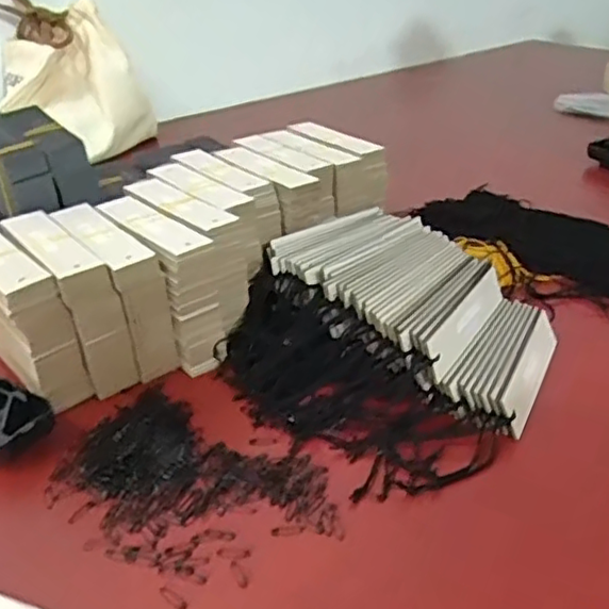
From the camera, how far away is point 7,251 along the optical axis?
50.0 cm

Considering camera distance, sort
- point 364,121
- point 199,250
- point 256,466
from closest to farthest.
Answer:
point 256,466
point 199,250
point 364,121

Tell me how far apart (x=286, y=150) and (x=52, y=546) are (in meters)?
0.417

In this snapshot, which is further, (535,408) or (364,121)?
(364,121)

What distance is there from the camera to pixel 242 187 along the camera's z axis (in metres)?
0.592

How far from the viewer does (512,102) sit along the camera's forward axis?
125.2 cm

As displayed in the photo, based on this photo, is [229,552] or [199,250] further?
[199,250]

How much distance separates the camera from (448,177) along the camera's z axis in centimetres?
140.8

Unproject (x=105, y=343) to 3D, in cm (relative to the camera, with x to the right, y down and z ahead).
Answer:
(-14.2, 2.8, 50.4)

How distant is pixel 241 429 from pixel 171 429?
0.154 ft

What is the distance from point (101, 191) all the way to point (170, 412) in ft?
0.709

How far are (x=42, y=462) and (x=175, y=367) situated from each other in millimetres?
119

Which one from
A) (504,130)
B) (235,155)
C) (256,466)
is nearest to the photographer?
(256,466)

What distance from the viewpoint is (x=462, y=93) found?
1320 mm

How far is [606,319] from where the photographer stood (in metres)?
0.585

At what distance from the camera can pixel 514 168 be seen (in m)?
1.255

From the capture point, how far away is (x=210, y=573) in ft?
1.245

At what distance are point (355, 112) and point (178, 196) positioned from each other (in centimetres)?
91.4

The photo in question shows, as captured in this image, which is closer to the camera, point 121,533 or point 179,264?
point 121,533

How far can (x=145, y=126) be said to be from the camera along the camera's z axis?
40.35 inches

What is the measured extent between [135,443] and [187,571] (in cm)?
10.6

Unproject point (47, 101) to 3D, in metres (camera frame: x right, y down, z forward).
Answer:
(-0.362, -0.287, 0.984)

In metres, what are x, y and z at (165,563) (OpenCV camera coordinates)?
(-0.076, 0.143, 0.386)
